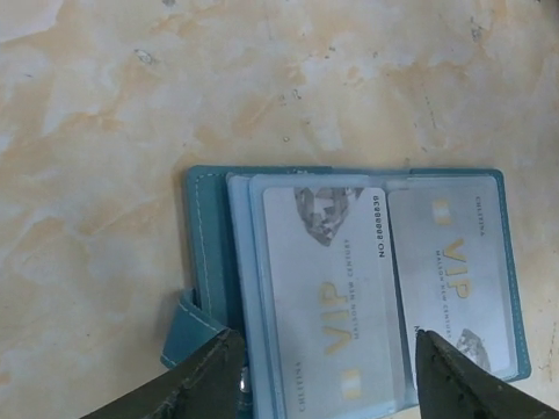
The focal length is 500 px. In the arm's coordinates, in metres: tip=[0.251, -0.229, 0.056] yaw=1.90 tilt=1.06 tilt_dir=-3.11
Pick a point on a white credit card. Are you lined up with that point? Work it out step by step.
White credit card: at (447, 231)
Where the gripper would land if lowered vertically: (285, 342)
Gap right in the image ≈ 0.078 m
Gap up in the image ≈ 0.048 m
Image right, in the arm's axes = (cos(yaw), sin(yaw)) = (cos(1.90), sin(1.90)) = (-0.323, 0.946)
Image up, in the arm's axes = (-sin(yaw), cos(yaw)) = (-0.946, -0.323)
Move = gap right * image right + gap up * image up = 0.078 * (-0.323, 0.946) + 0.048 * (-0.946, -0.323) = (-0.071, 0.058) m
Goal = tip + move = (0.251, -0.229) + (-0.071, 0.058) = (0.180, -0.171) m
Distance to move = sqrt((-0.071)^2 + 0.058^2) = 0.092 m
Lined up (within 0.02 m)? 0.092 >= 0.02, so no
